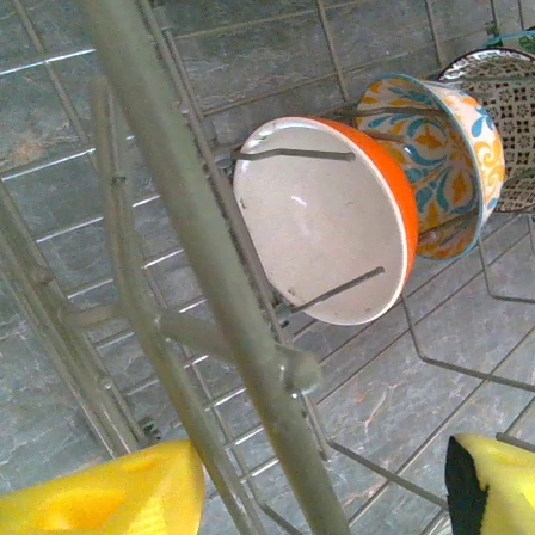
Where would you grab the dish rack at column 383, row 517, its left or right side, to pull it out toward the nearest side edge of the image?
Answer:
right
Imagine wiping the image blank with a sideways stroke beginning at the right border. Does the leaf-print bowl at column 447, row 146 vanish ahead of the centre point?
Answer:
yes
